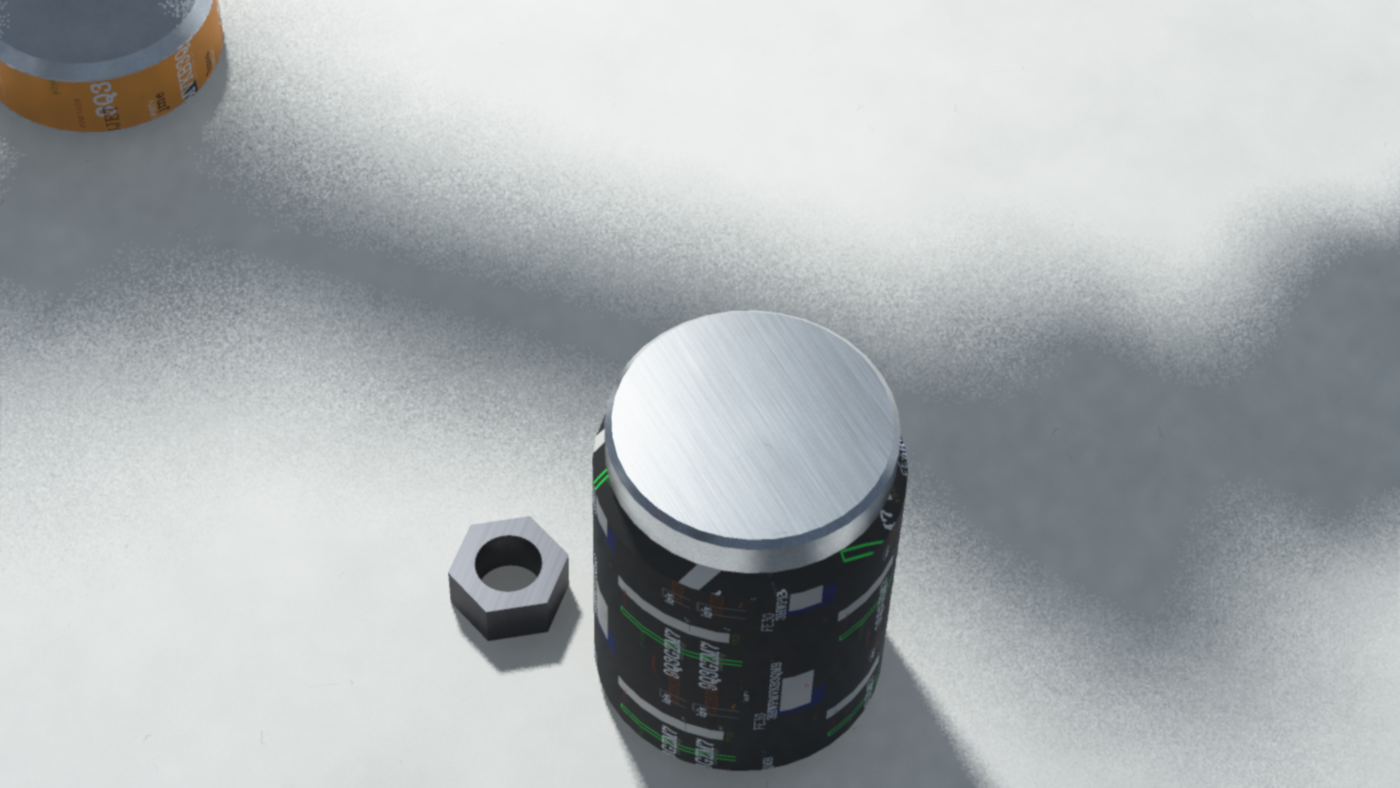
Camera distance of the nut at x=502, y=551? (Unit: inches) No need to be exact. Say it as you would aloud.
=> thirty-five inches
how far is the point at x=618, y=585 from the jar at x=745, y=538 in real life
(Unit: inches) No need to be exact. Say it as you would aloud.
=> two inches
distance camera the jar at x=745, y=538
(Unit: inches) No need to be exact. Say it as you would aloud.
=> thirty inches
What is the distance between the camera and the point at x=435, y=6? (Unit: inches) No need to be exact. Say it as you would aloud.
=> forty-one inches
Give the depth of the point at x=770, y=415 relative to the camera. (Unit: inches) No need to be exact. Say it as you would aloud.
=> thirty inches
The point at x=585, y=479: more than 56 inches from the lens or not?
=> nope
